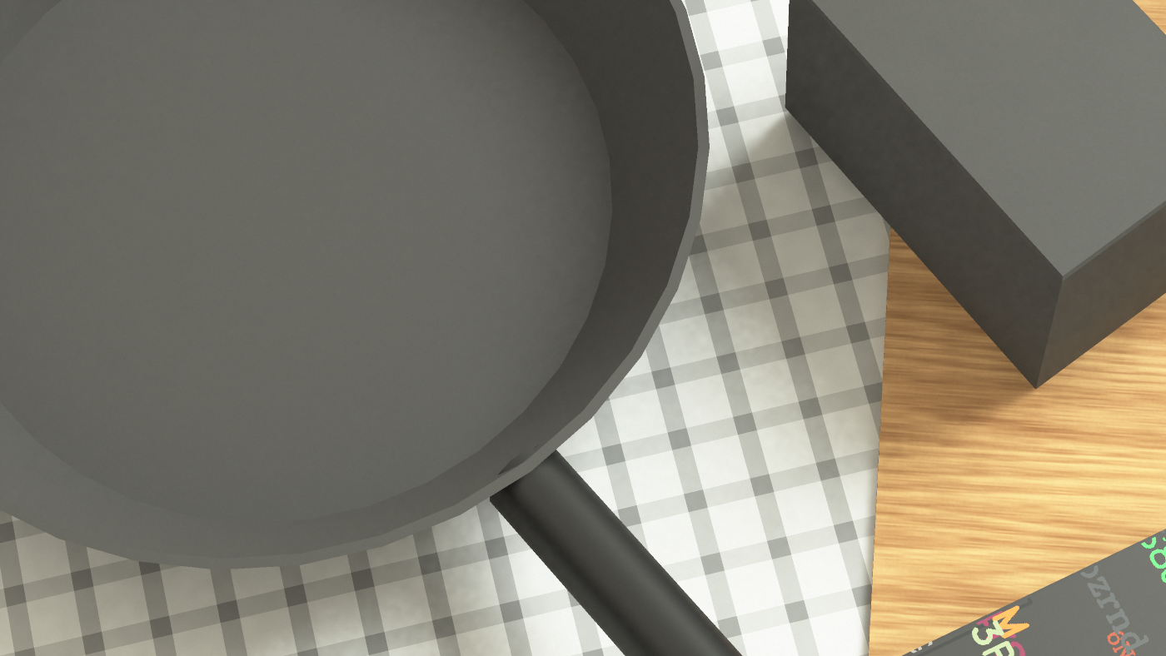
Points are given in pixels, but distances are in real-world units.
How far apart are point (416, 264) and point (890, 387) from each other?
134 millimetres

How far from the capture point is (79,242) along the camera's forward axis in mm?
857

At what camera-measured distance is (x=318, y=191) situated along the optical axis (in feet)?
2.821

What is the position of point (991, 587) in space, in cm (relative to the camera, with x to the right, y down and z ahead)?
(10.7, 6.8, 80.8)

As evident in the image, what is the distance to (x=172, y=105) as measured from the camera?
87.2cm

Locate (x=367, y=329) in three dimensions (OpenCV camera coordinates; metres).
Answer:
(-0.059, 0.000, 0.843)

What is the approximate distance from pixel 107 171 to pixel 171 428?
0.264 ft

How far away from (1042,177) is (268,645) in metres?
0.235

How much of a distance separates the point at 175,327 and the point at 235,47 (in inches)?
3.43

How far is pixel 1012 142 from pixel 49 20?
11.20 inches

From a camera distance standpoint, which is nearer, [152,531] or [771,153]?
[152,531]

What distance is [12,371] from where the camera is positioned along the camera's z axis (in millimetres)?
843

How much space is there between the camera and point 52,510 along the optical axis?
0.791 m

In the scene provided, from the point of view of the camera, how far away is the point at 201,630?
81.6 cm

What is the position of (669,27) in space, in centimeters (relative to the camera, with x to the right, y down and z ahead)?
(2.3, -8.1, 83.3)

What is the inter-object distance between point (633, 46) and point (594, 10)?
0.064 ft

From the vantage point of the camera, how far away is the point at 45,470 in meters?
0.818

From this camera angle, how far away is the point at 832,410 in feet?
2.731

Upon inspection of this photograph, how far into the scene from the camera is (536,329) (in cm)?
84.1
